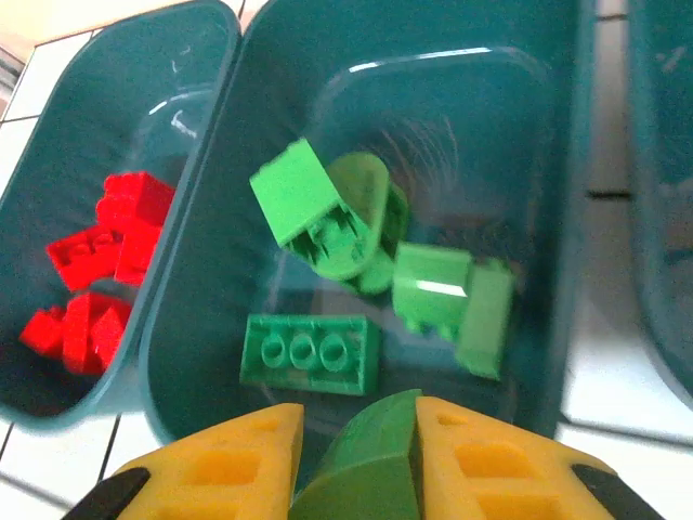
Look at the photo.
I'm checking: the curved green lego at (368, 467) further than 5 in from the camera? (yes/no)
no

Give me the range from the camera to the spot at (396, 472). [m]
approx. 0.079 m

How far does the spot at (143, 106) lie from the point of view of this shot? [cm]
approx. 32.7 cm

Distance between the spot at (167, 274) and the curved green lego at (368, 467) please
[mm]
approx. 142 mm

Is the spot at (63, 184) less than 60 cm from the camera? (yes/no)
yes

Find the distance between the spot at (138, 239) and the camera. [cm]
approx. 26.3 cm

